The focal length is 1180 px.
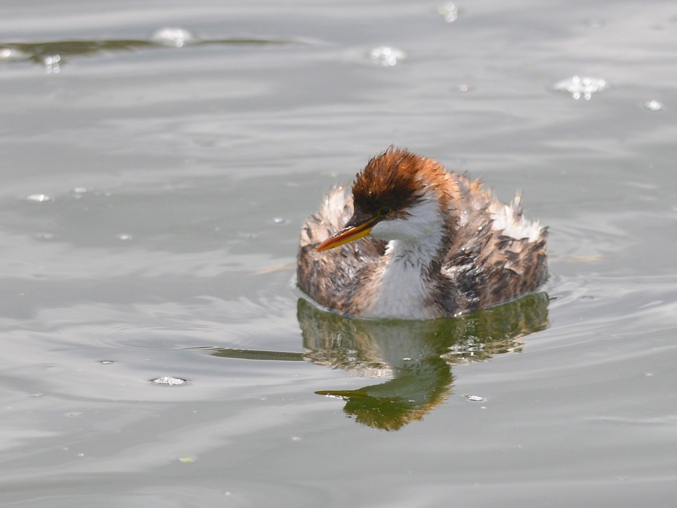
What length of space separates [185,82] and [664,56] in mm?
4738

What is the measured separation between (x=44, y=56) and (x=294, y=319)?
17.8 ft

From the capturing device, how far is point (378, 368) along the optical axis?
702 cm

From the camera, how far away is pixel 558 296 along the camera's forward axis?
26.3 feet

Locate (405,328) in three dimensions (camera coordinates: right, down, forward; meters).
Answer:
(0.43, 0.49, 7.66)

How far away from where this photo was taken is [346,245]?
8.16 m

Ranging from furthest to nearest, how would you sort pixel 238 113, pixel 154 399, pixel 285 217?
pixel 238 113 > pixel 285 217 > pixel 154 399

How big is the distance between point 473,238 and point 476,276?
32 centimetres

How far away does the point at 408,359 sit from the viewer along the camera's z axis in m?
7.21

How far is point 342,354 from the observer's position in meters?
7.24

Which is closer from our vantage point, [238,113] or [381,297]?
[381,297]

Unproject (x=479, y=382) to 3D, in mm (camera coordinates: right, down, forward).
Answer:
(799, 726, 6672)

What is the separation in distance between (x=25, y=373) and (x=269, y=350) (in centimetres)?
144

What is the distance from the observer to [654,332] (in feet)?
23.7

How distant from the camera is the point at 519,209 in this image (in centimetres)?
858

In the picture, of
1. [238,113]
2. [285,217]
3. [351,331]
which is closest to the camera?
[351,331]

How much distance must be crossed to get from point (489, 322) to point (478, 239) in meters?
0.63

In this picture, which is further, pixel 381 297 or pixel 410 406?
pixel 381 297

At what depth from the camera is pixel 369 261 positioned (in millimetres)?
8070

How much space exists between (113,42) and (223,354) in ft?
20.1

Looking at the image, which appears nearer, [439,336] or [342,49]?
[439,336]

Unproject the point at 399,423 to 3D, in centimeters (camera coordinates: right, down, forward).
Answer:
(32, 89, 625)

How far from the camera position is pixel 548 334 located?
738 centimetres
